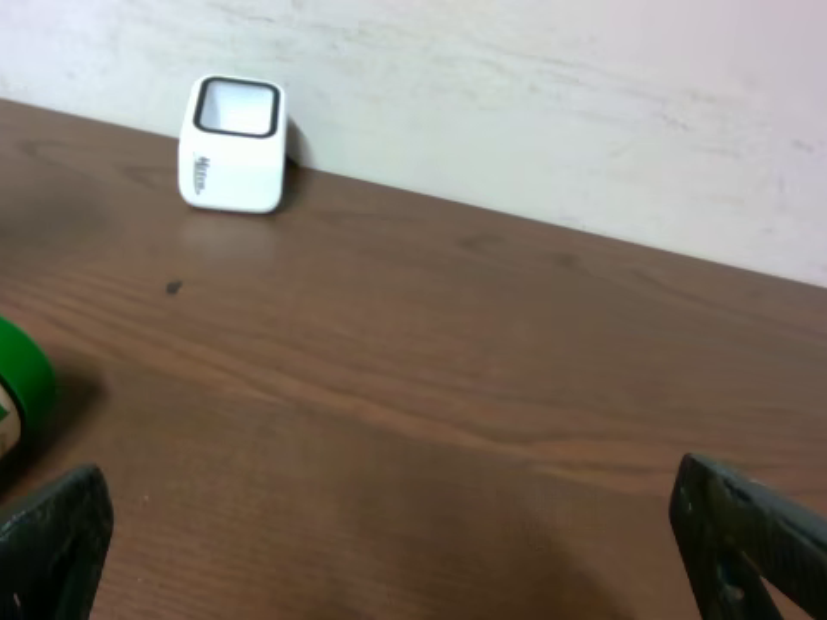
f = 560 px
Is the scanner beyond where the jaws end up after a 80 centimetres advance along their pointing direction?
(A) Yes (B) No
B

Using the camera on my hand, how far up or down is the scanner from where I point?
up by 0.2 centimetres

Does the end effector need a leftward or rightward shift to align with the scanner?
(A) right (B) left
B

